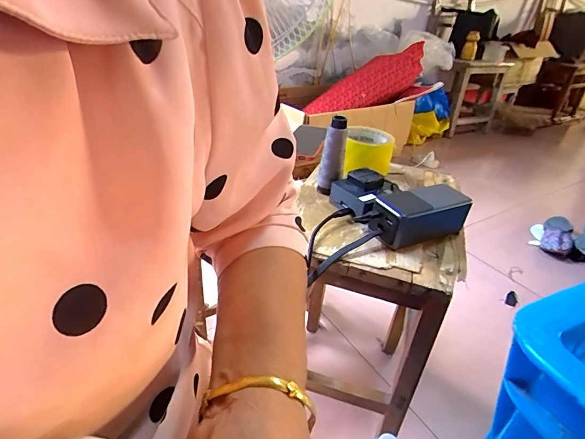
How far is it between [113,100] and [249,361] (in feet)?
0.43

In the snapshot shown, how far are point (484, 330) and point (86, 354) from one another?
1129mm

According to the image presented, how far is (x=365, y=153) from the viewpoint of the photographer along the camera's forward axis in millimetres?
608

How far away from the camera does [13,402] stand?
122mm

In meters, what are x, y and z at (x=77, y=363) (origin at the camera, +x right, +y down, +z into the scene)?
(-0.076, 0.051, 0.130)

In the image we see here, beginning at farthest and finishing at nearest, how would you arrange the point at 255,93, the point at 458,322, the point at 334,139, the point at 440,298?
the point at 458,322 → the point at 334,139 → the point at 440,298 → the point at 255,93

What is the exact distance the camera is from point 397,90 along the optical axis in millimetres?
1778

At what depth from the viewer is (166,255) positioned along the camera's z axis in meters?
0.14

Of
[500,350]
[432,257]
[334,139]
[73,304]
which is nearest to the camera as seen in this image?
[73,304]

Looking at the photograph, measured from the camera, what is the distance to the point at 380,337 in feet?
2.86

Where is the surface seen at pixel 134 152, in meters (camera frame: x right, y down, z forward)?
(-0.058, -0.025, 0.136)

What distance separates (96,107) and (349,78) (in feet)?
6.44

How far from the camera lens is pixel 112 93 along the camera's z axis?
0.13m

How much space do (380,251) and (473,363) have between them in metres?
0.83

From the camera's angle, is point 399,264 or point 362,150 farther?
point 362,150

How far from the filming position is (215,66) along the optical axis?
0.17 m

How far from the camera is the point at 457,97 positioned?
7.618 ft

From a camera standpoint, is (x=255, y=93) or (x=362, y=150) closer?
(x=255, y=93)

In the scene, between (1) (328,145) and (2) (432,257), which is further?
(1) (328,145)

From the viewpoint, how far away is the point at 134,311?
0.451 feet

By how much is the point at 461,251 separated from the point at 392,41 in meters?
2.22

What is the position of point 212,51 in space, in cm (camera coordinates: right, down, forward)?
(-3.7, -7.7, 17.0)

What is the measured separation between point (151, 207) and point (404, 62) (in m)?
2.16
